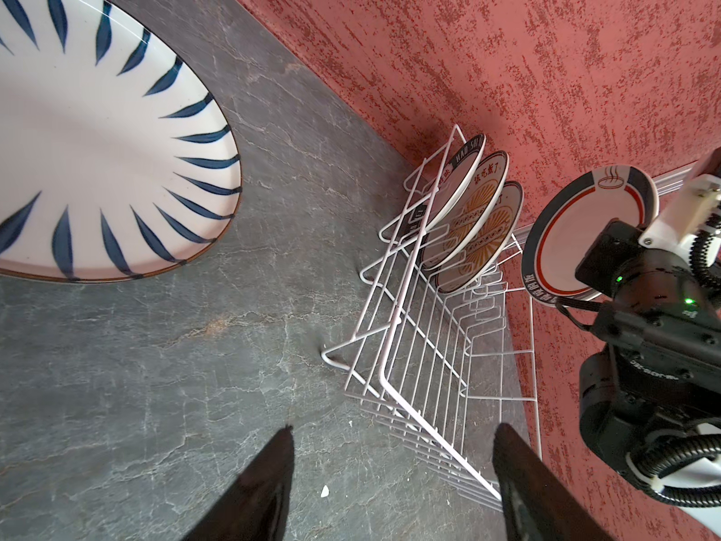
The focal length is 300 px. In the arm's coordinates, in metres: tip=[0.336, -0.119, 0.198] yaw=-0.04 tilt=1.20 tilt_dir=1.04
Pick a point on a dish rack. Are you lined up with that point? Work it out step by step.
Dish rack: pixel (423, 335)
Going straight down, the gripper lands at: (167, 448)
Gap right in the image ≈ 0.276 m
Gap up in the image ≈ 0.132 m
Image right, in the arm's axes = (cos(yaw), sin(yaw)) = (cos(-0.04), sin(-0.04)) = (0.999, -0.040)
Image up, in the arm's axes = (-sin(yaw), cos(yaw)) = (0.040, 0.999)
Move = gap right * image right + gap up * image up = 0.276 * (0.999, -0.040) + 0.132 * (0.040, 0.999) = (0.281, 0.121) m
New position = tip + move = (0.336, -0.119) + (0.281, 0.121) = (0.617, 0.002) m
Distance to move = sqrt(0.281^2 + 0.121^2) = 0.306 m
Lined up (within 0.02 m)? 0.306 >= 0.02, so no
